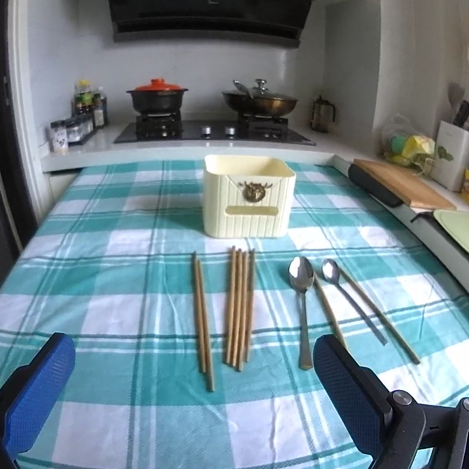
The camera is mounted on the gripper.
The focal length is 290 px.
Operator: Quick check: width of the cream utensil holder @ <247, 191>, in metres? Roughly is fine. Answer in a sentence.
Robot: From the image, the width of the cream utensil holder @ <247, 191> is estimated at 0.16m.
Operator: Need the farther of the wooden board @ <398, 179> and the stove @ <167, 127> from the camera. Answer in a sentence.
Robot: Between the wooden board @ <398, 179> and the stove @ <167, 127>, the more distant from the lens is the stove.
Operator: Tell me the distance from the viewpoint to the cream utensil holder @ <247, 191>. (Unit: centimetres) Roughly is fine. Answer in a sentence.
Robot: From the lens, the cream utensil holder @ <247, 191> is about 48cm away.
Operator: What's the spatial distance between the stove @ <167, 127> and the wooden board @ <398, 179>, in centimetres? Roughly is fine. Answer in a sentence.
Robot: A straight line from the stove @ <167, 127> to the wooden board @ <398, 179> would be 84cm long.
